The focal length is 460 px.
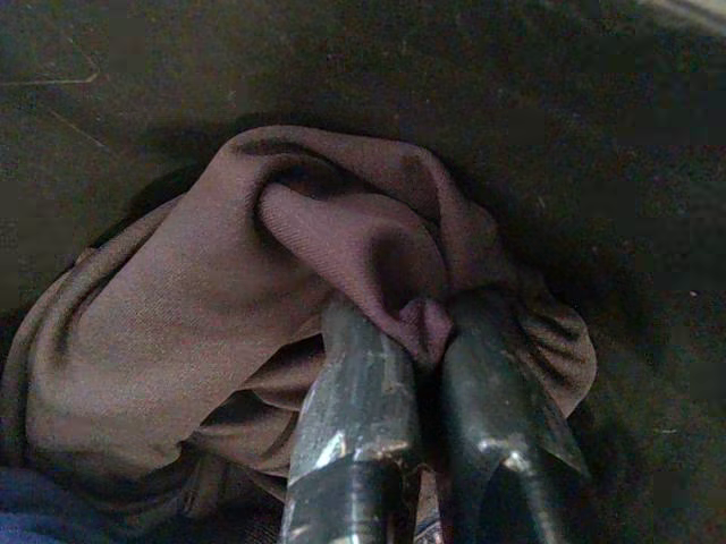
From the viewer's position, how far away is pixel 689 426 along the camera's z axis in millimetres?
104

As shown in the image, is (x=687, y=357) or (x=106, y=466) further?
(x=106, y=466)

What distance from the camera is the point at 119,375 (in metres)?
0.100

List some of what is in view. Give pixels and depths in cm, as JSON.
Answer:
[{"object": "brown garment", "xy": [226, 283], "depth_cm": 8.7}]

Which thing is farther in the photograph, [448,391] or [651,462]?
[651,462]

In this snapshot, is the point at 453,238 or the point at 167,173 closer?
the point at 453,238

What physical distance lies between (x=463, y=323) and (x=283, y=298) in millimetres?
37

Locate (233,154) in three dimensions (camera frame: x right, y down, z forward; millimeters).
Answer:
(-24, -21, 84)

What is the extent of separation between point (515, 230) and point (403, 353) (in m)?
0.041

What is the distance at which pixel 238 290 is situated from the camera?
3.48 inches

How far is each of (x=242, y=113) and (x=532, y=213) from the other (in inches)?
2.36

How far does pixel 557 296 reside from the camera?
4.12 inches

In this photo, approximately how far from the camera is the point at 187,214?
0.286ft

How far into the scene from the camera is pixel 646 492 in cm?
12.2

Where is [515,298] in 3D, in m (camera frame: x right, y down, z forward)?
(0.031, 0.006, 0.097)

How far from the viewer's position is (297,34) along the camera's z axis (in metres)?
0.074

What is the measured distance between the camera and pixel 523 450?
0.182ft
